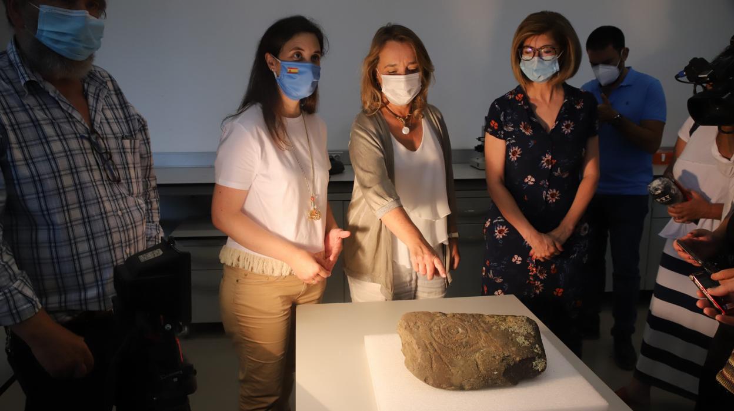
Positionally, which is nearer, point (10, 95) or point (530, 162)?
point (10, 95)

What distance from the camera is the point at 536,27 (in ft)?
5.40

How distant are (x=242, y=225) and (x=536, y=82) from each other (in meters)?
1.07

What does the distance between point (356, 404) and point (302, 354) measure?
0.23m

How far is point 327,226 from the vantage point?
1.59m

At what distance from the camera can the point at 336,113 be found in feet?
10.0

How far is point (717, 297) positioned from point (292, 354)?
1.14 metres

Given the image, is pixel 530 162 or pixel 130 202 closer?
pixel 130 202

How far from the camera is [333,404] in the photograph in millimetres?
1019

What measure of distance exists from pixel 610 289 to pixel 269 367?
232cm

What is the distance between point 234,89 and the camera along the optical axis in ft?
9.73

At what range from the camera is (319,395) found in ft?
3.43

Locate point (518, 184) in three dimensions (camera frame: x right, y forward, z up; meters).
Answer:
(0.50, 1.69, 0.07)

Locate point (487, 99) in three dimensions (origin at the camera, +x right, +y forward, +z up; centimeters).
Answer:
(74, 312, 65)

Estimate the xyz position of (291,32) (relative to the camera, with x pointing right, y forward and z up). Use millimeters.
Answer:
(-208, 1397, 476)

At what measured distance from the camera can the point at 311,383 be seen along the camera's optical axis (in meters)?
1.08

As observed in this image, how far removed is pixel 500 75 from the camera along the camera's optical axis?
3.09 metres

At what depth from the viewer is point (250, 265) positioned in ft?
4.55

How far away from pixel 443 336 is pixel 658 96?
185 centimetres

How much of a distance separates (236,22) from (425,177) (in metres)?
1.88

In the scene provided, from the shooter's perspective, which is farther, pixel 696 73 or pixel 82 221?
pixel 696 73

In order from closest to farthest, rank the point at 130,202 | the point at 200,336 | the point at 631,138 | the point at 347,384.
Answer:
the point at 347,384
the point at 130,202
the point at 631,138
the point at 200,336

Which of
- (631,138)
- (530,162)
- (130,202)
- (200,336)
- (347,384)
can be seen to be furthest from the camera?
(200,336)
